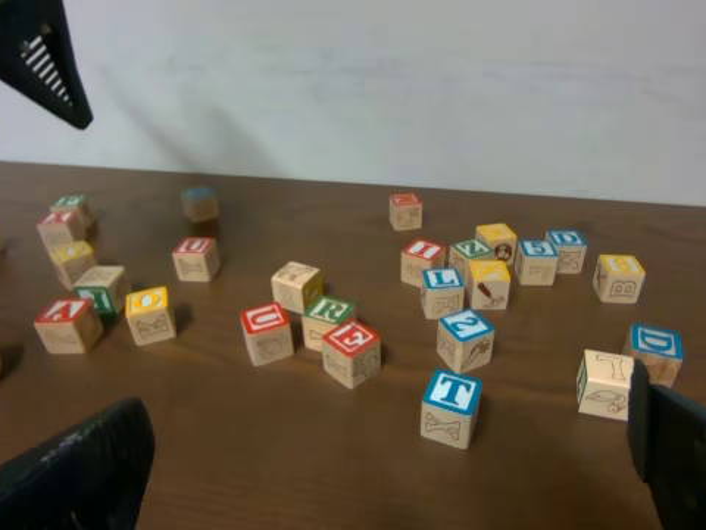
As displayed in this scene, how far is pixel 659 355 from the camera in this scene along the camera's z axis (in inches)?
11.70

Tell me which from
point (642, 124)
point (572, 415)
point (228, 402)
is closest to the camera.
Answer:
point (572, 415)

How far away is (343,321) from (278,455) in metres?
0.100

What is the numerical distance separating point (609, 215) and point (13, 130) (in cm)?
83.0

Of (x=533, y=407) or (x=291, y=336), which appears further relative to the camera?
(x=291, y=336)

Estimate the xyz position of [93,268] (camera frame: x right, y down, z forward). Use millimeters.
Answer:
(-219, 3, 416)

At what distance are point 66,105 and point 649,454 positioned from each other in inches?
13.83

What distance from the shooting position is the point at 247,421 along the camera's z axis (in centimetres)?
30.9

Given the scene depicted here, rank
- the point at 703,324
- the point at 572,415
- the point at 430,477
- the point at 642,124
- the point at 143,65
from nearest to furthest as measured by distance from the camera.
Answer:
1. the point at 430,477
2. the point at 572,415
3. the point at 703,324
4. the point at 642,124
5. the point at 143,65

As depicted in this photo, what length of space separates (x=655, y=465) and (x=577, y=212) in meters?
0.511

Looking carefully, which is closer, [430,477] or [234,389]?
[430,477]

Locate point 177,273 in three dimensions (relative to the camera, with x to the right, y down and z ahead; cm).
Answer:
(-16.7, 0.8, 46.6)

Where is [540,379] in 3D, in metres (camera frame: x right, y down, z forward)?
(0.132, 0.080, 0.326)

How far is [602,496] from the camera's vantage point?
251 mm

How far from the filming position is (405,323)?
1.266 ft

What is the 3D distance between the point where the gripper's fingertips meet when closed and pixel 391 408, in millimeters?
226

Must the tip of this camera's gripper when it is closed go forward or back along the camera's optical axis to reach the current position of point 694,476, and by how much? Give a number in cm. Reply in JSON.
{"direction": "back", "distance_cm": 2.0}

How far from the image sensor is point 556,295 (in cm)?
40.9

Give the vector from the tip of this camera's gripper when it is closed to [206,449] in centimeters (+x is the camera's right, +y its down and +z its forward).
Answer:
(-9.4, 7.7, 19.9)

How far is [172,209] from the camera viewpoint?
1.931 ft

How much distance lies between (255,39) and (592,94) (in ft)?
1.304

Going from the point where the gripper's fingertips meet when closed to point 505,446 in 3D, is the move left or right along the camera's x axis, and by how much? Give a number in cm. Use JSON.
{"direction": "right", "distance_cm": 8.6}

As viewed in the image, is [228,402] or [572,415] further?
[228,402]

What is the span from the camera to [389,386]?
329 mm

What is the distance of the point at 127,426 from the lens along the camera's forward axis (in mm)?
87

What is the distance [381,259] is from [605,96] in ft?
1.034

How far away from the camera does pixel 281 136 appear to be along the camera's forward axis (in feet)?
2.068
